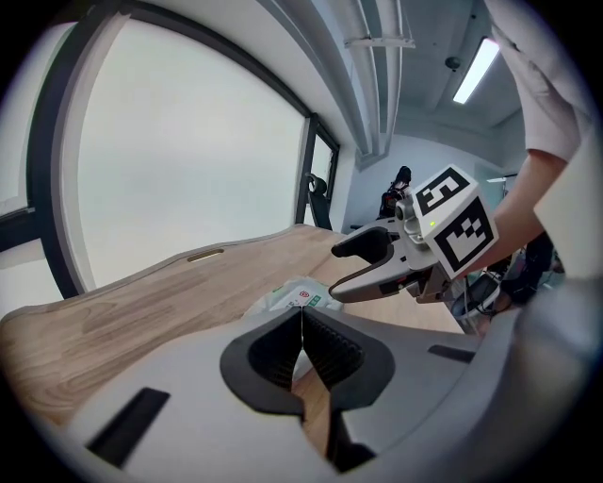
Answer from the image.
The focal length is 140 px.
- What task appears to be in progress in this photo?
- Handling a plastic package with hand-held grippers.
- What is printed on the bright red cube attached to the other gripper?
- The cube is white, with black marker patterns.
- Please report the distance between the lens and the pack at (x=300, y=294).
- ~234 millimetres
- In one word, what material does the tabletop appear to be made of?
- Wood
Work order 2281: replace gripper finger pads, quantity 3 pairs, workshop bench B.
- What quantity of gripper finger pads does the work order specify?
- 3 pairs
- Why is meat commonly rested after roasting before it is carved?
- Resting allows the juices to redistribute, so that the meat stays moist when it is carved.
